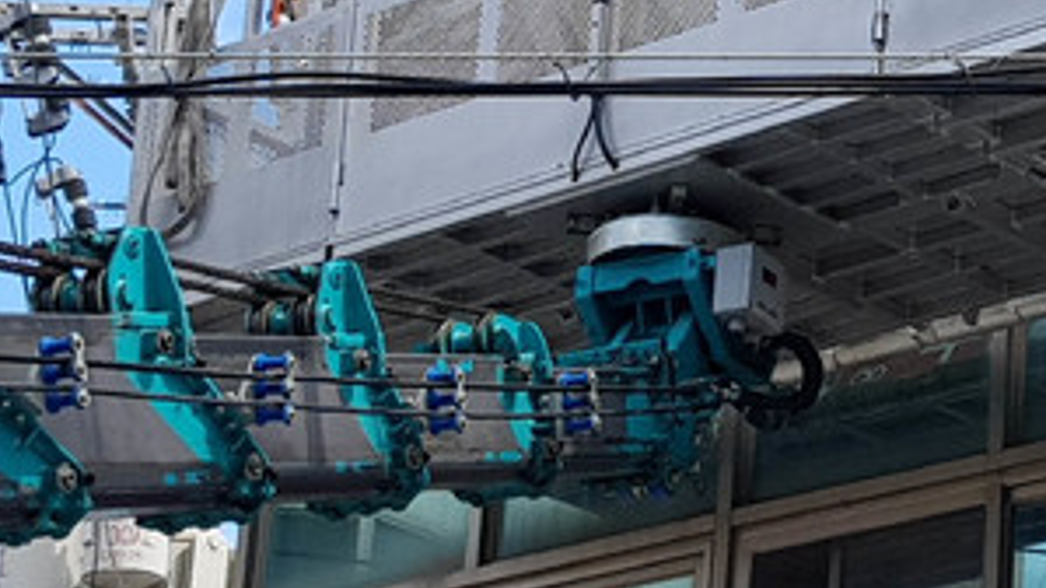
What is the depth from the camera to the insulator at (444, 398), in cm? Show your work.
Opposite edges: (444, 359), (445, 436)
Actual span across the view ~ 26.4 cm
Span in pixels = sqrt((445 - 444)**2 + (436 - 359)**2) = 77 px
Focal length ~ 4050 px
Distance from the camera = focal length * actual span / span in pixels = 4050 * 26.4 / 77 = 1388.6 cm
